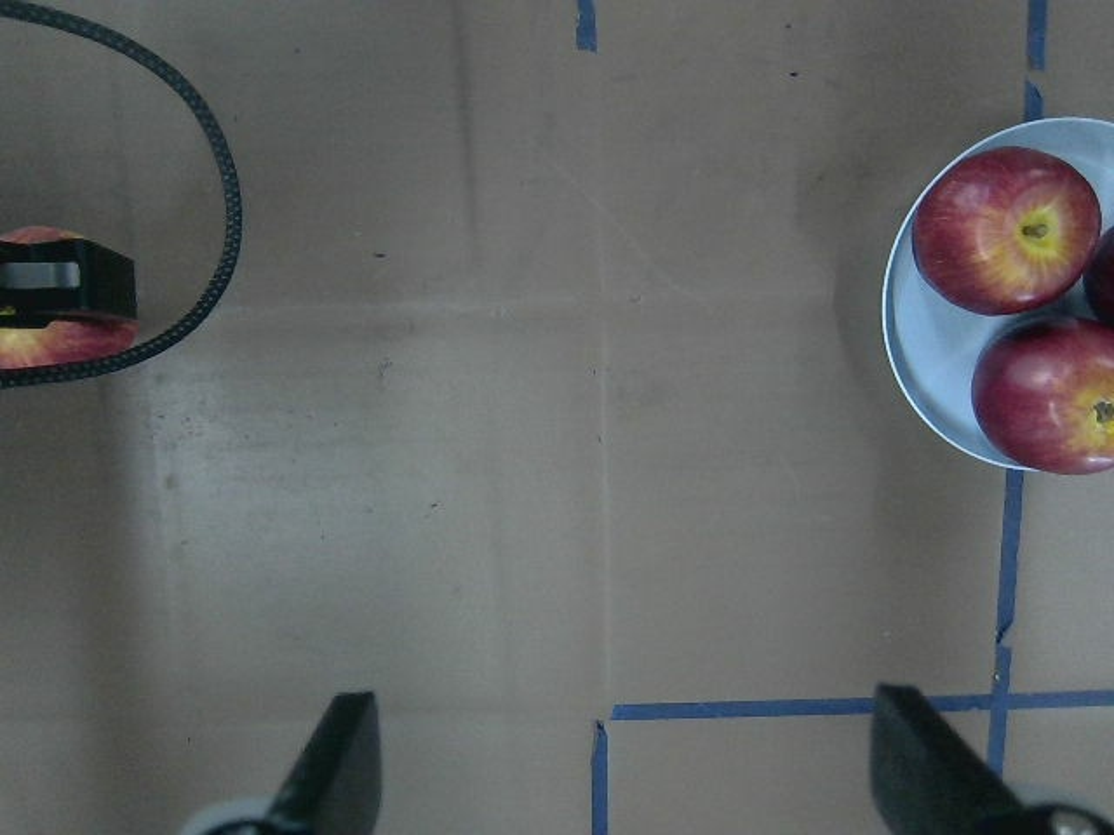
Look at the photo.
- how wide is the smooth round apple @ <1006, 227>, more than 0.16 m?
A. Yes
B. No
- B.
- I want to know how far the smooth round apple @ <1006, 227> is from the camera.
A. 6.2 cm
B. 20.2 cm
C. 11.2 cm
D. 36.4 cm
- D.
